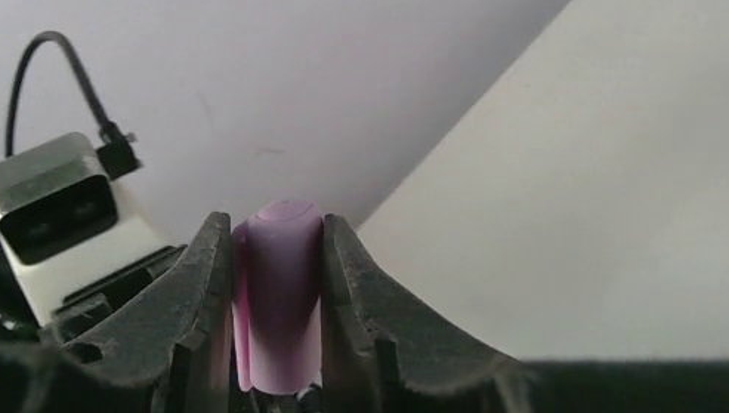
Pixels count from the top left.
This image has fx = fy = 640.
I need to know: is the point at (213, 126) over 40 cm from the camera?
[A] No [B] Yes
[B] Yes
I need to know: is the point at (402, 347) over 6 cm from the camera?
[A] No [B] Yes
[B] Yes
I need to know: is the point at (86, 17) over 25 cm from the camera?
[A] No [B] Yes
[B] Yes
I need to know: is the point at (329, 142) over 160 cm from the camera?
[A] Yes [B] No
[B] No
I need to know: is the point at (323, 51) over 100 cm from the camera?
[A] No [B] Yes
[A] No
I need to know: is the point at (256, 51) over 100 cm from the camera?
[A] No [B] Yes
[A] No
